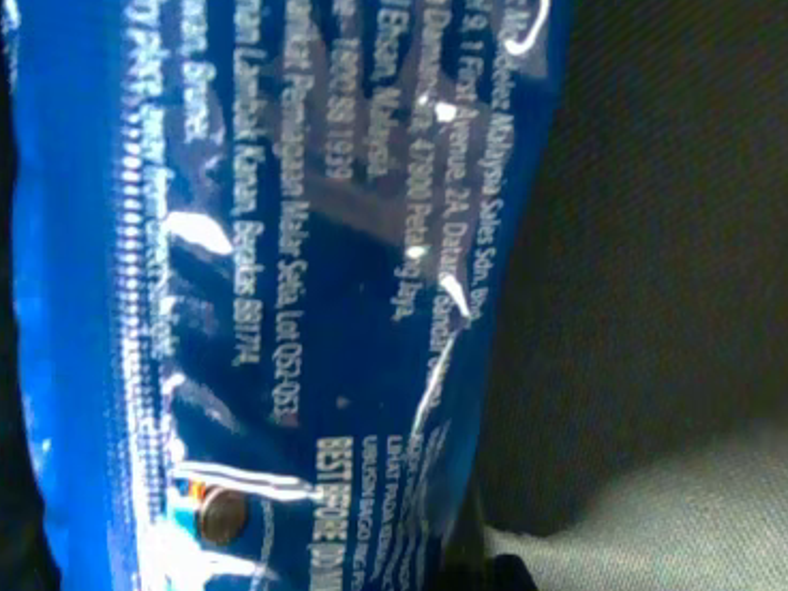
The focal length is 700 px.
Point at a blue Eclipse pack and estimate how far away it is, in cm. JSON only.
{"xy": [281, 123], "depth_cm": 5.6}
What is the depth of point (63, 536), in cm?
7.8
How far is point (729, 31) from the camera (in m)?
0.073
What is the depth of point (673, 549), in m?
0.104
